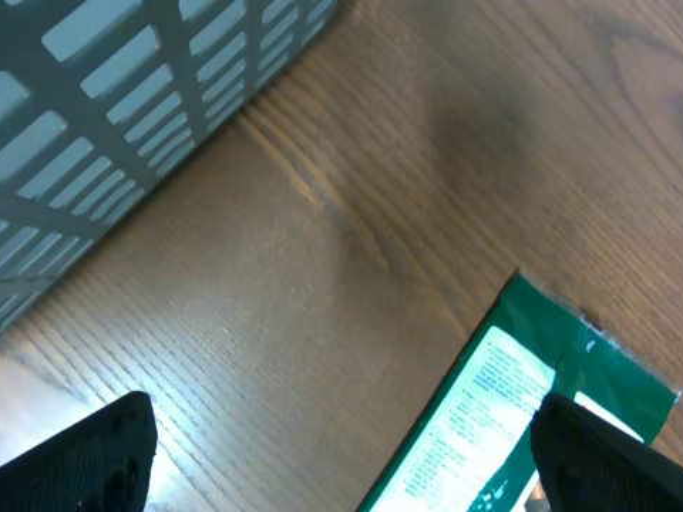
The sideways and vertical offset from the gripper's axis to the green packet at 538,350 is 13 cm right and 12 cm down.
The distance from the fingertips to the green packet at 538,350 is 25 cm.
